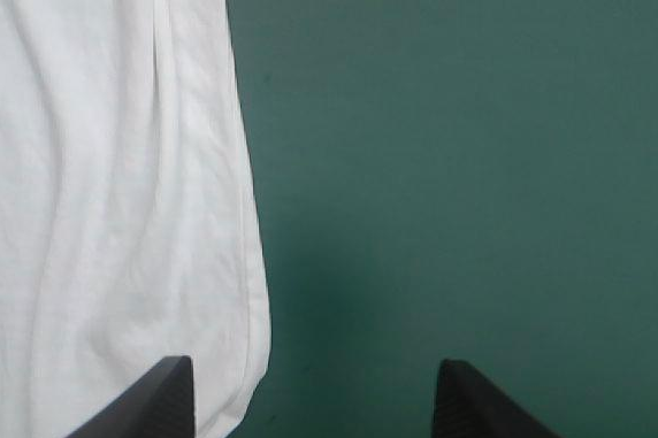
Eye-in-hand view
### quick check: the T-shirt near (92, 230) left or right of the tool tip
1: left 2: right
1

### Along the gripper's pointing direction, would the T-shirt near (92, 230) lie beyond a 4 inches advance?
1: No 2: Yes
2

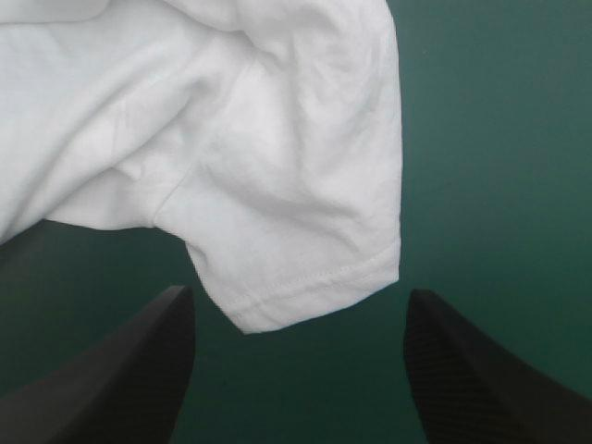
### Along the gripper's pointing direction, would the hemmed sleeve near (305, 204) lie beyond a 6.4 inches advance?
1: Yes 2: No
2

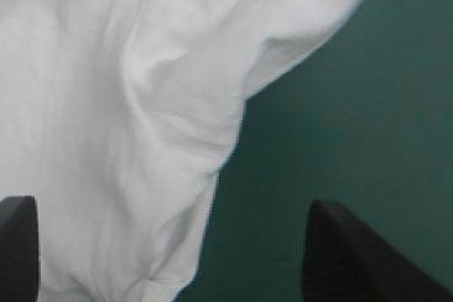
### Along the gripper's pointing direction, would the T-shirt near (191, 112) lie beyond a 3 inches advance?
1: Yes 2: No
1

